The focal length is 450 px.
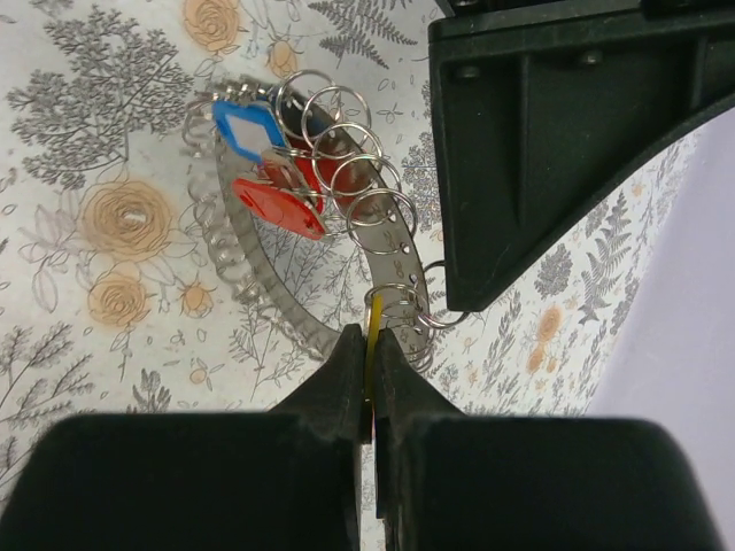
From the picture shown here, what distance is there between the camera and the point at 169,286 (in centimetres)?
24.0

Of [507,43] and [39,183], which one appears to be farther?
[39,183]

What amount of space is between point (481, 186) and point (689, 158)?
592 millimetres

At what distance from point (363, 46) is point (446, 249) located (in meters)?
0.180

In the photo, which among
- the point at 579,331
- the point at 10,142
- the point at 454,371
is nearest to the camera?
the point at 10,142

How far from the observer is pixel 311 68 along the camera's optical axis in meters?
0.252

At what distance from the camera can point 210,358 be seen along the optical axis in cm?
26.5

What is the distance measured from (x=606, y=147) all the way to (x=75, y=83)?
0.692 ft

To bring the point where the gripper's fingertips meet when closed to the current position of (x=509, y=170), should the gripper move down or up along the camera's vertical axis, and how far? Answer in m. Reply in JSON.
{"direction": "up", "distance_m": 0.050}

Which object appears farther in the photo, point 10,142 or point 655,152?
point 10,142

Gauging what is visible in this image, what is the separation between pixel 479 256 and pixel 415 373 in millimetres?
55

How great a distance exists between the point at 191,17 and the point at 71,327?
160 mm

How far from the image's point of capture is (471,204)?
0.443ft

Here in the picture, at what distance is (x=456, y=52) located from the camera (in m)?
0.111

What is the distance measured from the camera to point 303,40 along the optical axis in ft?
0.803

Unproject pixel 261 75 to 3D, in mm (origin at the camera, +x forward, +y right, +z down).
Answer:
(237, -58, -109)

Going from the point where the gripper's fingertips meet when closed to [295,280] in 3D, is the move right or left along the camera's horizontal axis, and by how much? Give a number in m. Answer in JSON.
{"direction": "left", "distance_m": 0.047}

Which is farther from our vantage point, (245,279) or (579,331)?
(579,331)

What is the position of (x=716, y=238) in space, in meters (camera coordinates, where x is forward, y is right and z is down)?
(0.564, 0.437, -0.054)

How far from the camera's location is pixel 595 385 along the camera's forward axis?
597 millimetres

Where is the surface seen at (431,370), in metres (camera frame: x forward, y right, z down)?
(0.387, 0.051, 0.077)

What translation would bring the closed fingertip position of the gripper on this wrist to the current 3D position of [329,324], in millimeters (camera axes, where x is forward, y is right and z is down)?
(160, -28, 11)

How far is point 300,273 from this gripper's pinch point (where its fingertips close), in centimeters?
14.5

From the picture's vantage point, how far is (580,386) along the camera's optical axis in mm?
569

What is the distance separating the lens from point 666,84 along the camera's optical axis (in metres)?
0.107

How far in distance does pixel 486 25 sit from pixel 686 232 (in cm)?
61.9

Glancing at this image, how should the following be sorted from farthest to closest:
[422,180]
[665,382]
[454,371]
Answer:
[665,382]
[454,371]
[422,180]
